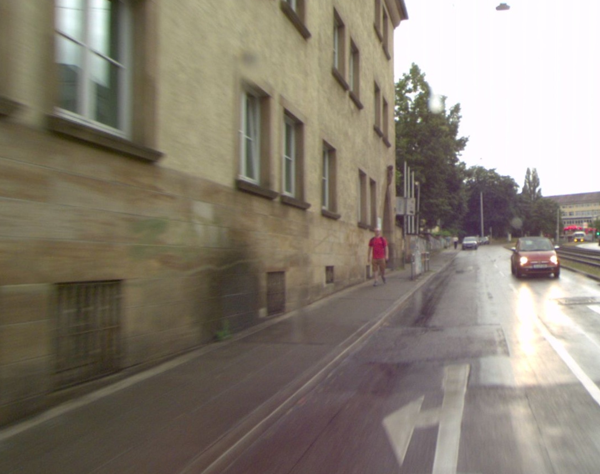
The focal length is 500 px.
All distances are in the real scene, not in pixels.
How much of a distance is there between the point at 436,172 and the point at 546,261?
72.9ft

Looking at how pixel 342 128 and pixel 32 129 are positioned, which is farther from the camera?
pixel 342 128

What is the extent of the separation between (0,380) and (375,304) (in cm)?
823

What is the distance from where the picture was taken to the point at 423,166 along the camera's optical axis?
38.3 metres

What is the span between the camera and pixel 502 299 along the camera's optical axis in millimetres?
11338

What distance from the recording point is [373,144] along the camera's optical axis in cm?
1836

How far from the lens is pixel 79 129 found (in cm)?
601

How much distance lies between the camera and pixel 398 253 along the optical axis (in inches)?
925

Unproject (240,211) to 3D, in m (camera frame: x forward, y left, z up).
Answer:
(8.70, 0.77, 0.40)

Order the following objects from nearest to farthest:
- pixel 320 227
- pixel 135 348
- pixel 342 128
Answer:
1. pixel 135 348
2. pixel 320 227
3. pixel 342 128

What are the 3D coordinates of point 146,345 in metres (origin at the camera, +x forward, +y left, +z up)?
(6.45, 1.55, -1.22)

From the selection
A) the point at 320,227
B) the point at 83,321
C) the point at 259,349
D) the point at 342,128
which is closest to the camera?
the point at 83,321

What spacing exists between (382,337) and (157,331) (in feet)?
12.2

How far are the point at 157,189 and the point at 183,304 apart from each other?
1.47m

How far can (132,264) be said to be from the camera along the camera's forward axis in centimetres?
628

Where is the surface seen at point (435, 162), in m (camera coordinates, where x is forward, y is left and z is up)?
(37.09, -10.29, 5.67)

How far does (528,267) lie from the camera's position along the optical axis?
1710 cm

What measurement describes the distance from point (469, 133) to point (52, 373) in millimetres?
41096

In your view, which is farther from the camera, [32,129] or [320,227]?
[320,227]

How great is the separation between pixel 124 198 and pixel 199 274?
164 centimetres

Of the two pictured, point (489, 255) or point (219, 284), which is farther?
point (489, 255)

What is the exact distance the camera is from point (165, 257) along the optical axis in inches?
269

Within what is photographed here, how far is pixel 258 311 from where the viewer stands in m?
9.22
